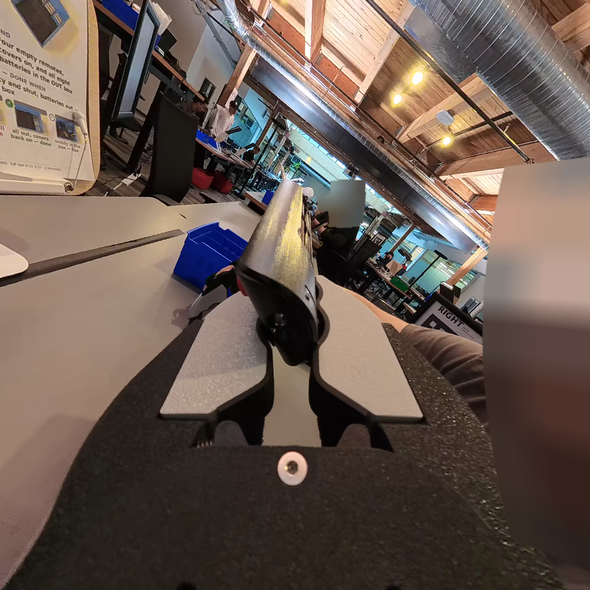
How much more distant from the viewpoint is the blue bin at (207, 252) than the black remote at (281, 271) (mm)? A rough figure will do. Roughly 441mm.
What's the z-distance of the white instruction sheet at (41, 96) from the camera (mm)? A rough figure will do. Roughly 257mm.
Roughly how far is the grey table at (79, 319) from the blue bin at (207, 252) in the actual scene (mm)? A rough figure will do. Roughly 248mm.
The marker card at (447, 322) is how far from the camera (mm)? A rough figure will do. Roughly 867mm.
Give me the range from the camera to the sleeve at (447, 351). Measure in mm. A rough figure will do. Roughly 449mm.
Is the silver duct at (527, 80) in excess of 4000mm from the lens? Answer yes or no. No.
